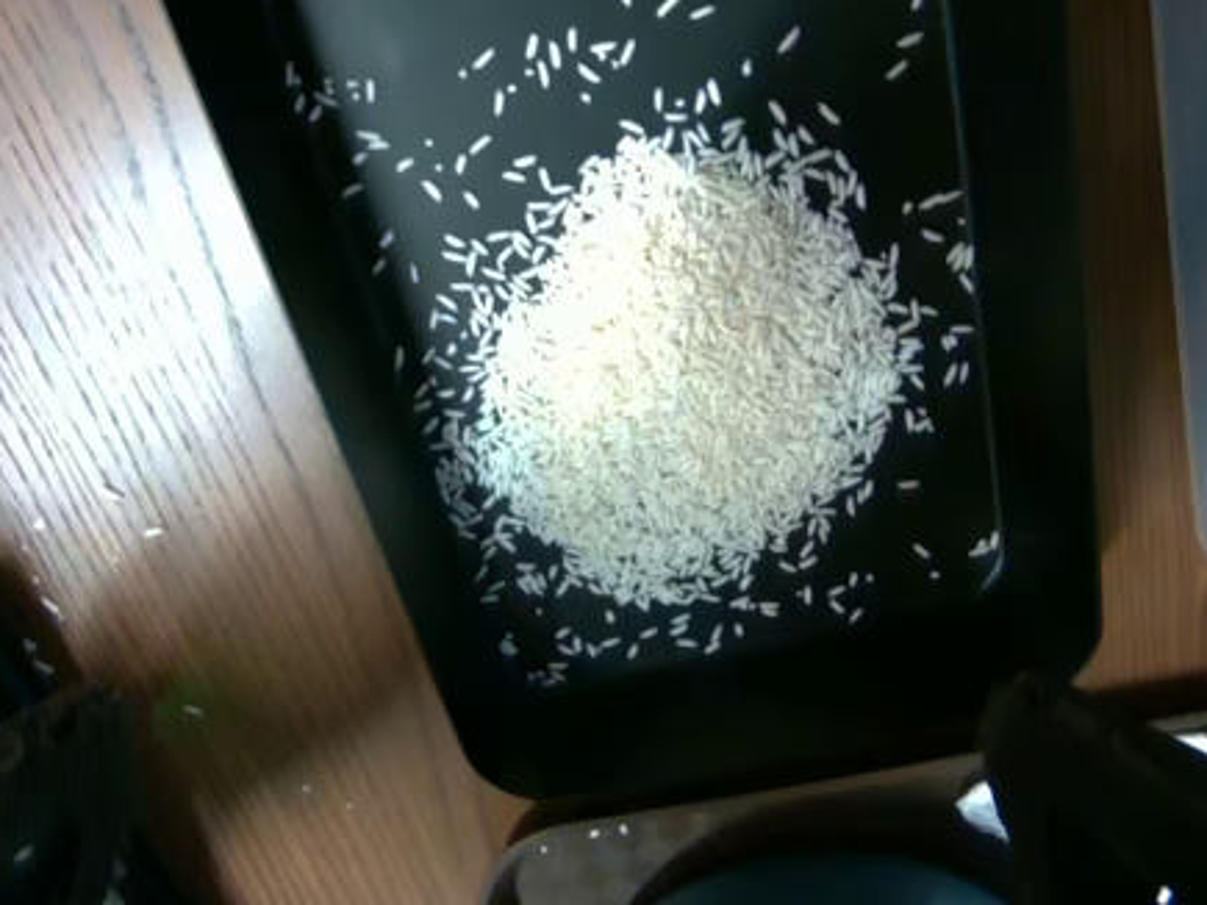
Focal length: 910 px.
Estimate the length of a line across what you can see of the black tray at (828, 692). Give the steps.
Actual span ≈ 20.0 cm
Edge pixels: (306, 355), (1081, 309)
Apparent span = √((1081 − 306)² + (355 − 309)²) = 776 px
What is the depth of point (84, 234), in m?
0.255
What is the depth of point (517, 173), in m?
0.243
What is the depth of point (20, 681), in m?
0.307
